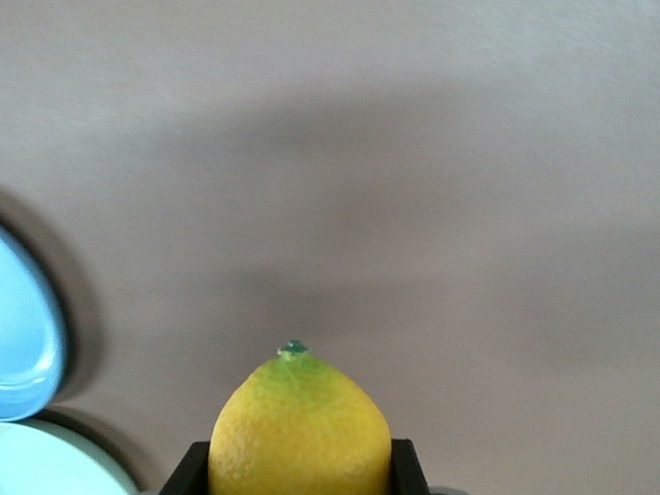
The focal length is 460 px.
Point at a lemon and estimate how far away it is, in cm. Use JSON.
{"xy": [299, 459], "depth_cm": 12.4}
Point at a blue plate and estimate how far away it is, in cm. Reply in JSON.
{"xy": [7, 334], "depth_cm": 36.8}
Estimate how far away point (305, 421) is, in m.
0.129
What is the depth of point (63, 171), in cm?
30.5
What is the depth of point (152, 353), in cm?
35.2
